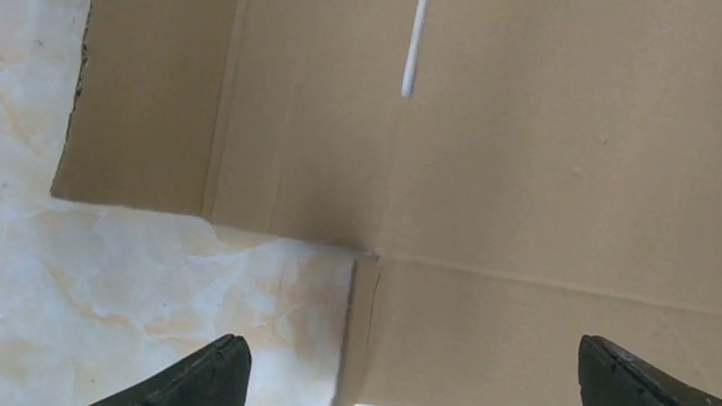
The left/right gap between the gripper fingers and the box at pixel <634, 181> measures 4 inches to the right.
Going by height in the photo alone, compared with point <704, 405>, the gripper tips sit higher.
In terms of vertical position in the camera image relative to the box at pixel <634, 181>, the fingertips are further down.
